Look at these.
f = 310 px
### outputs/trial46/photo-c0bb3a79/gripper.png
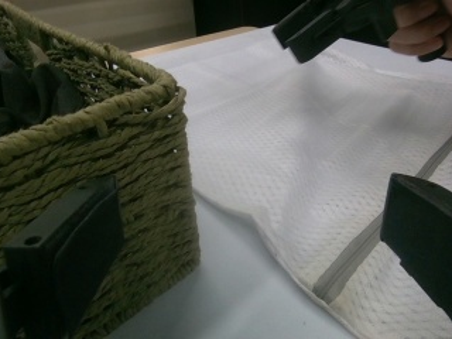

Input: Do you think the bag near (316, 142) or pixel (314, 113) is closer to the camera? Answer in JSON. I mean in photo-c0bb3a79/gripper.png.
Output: {"answer": "bag near (316, 142)"}
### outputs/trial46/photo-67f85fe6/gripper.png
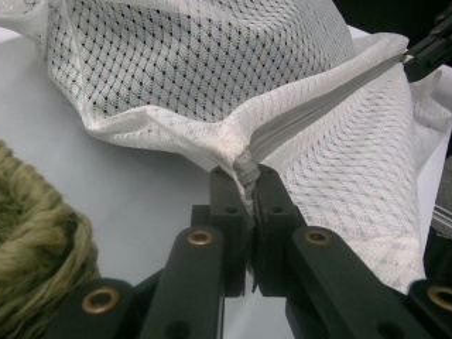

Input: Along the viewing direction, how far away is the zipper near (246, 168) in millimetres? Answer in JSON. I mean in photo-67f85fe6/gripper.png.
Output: {"answer_mm": 104}
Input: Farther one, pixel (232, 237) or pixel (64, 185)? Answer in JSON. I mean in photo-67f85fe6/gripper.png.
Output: {"answer": "pixel (64, 185)"}
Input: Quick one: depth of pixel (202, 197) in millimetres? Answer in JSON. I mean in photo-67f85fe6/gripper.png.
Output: {"answer_mm": 213}
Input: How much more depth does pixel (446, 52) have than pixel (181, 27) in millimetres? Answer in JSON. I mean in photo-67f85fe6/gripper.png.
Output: {"answer_mm": 87}
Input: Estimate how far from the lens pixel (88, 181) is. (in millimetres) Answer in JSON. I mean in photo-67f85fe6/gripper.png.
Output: {"answer_mm": 201}
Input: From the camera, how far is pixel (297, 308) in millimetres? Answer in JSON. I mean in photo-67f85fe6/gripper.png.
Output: {"answer_mm": 72}
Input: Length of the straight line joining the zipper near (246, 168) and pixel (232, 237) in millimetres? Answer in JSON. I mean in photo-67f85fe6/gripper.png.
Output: {"answer_mm": 31}
